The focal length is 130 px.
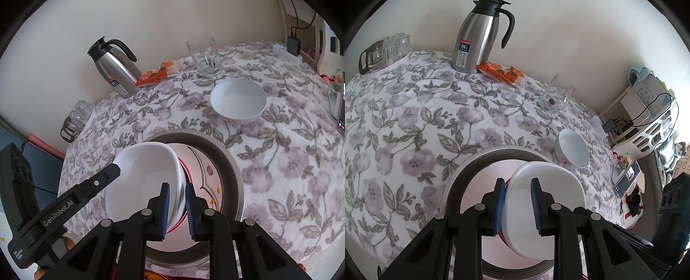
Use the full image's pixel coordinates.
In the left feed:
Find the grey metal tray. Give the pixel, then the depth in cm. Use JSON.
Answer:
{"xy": [232, 172], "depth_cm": 16.4}

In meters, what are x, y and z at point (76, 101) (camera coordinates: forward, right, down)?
(0.634, -0.636, -0.326)

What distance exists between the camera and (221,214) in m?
0.07

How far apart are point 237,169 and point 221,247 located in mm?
133

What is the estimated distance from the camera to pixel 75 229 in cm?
34.9

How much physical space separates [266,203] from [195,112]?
0.25 m

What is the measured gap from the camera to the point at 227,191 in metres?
0.16

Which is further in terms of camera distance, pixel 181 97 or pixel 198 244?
pixel 181 97

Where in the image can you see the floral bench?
(291, 161)

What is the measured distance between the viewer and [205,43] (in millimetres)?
249

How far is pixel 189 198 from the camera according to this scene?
9.1 centimetres

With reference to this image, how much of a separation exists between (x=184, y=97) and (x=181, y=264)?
37.5 cm

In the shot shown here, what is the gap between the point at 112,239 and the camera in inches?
2.26

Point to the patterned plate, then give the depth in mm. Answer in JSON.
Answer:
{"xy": [207, 183], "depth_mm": 194}

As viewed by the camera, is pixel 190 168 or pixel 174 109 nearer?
pixel 190 168

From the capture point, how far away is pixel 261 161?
202 millimetres

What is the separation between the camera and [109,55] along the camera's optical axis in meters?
0.33

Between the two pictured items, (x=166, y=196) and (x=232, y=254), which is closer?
(x=232, y=254)

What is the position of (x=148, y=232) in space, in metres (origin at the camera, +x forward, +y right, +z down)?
(0.064, -0.015, 0.045)

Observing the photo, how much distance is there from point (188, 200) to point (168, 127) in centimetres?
25.4
